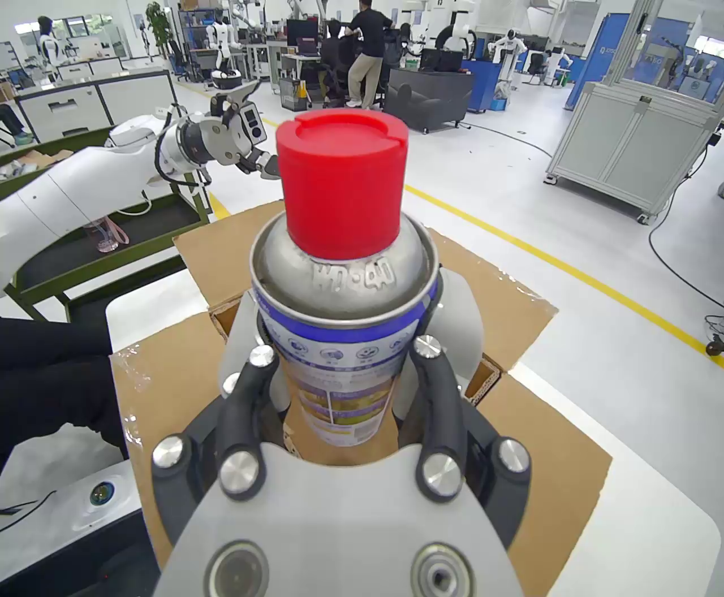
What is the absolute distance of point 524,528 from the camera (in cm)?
19.8

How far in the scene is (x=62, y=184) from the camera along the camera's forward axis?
341 millimetres

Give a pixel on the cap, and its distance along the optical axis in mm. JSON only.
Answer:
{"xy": [341, 180], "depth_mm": 59}

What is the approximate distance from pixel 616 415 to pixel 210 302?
1.466 meters

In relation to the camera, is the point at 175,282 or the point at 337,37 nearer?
the point at 175,282

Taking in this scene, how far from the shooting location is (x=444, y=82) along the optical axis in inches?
125.58

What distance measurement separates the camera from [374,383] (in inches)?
3.93

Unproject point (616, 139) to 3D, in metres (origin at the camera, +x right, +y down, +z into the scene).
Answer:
(2.029, -1.130, 1.866)

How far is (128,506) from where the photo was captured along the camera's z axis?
0.504 metres

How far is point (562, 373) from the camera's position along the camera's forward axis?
1105 mm

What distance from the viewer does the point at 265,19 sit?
13.691 ft

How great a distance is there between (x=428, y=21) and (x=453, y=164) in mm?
2138

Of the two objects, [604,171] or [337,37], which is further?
[337,37]

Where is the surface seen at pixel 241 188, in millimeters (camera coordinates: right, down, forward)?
(-953, -842, 2295)

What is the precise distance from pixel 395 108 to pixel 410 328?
14.204ft

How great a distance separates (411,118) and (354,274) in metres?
4.152

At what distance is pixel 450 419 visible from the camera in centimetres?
6.5

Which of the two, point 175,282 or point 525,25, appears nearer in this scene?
point 175,282
